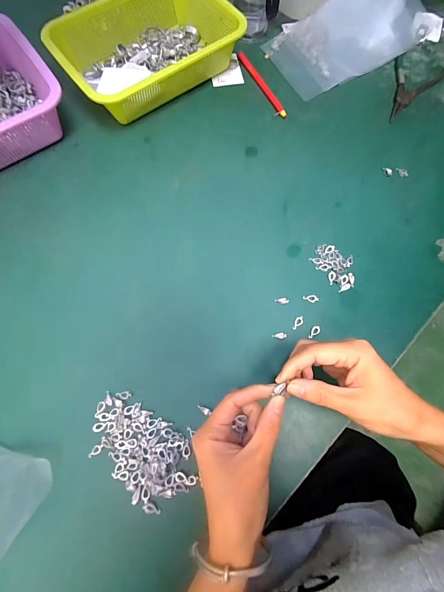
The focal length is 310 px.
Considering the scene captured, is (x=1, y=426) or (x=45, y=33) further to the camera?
(x=45, y=33)

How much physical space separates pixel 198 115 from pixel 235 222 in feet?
0.651

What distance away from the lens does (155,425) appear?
34.6cm

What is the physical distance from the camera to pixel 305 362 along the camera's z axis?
0.259m

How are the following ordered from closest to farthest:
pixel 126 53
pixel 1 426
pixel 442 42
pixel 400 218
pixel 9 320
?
1. pixel 1 426
2. pixel 9 320
3. pixel 400 218
4. pixel 126 53
5. pixel 442 42

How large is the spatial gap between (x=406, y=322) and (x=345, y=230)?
139 millimetres

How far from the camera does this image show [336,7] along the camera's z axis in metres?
0.498

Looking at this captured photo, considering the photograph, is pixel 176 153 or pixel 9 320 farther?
pixel 176 153

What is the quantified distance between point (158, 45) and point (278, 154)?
277 millimetres

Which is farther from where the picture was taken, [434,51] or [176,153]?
[434,51]

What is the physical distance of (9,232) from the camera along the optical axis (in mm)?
398

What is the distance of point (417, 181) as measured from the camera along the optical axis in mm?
436

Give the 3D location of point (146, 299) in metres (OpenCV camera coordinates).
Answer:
(-0.096, 0.002, 0.391)

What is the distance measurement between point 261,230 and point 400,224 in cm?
19.9

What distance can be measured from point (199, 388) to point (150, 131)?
1.258ft

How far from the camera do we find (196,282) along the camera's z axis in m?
0.398

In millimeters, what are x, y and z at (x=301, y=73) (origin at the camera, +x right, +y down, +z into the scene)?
(136, -382, 489)

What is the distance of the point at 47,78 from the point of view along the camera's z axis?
0.384 meters

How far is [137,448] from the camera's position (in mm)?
340

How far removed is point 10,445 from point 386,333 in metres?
0.431

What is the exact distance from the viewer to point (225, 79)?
49.0 cm

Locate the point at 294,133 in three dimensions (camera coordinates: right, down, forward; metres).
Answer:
(0.113, -0.256, 0.455)

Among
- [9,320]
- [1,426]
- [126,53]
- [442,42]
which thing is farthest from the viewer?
[442,42]
